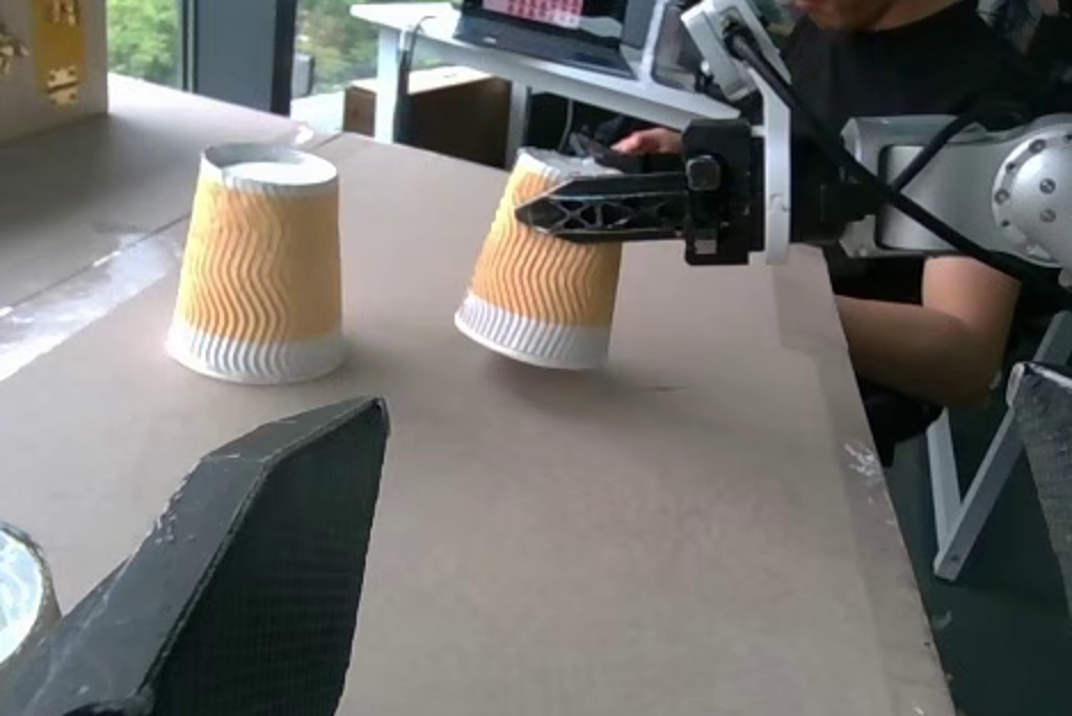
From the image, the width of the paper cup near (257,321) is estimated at 2.4 inches.
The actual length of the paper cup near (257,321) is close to 3.9 inches.
